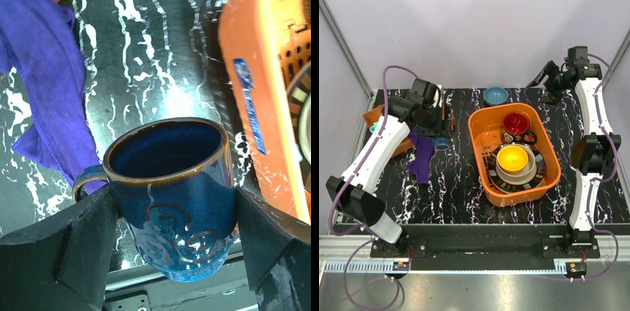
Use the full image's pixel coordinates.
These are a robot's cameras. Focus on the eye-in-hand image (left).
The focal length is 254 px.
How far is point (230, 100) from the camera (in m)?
0.376
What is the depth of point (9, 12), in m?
0.241
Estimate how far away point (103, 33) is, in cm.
31.7
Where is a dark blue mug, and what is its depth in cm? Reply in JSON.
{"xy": [169, 201], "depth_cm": 10.5}
